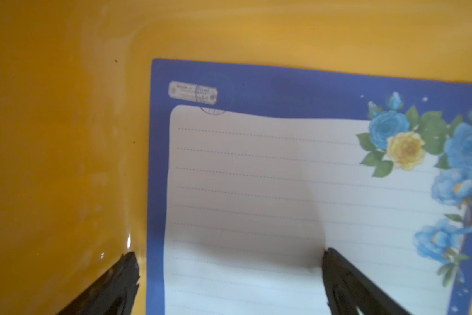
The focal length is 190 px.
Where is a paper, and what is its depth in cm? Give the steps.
Position in the image: (275, 194)
Endpoints: (167, 209), (437, 220)
Span in the image = √((437 - 167)² + (220 - 209)²) = 270 px
True span ≈ 13.1 cm
Distance = focal length · true span / span in the image = 190 · 13.1 / 270 = 9.2 cm
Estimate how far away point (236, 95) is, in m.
0.086
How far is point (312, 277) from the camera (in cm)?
9.9
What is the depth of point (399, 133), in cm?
8.3
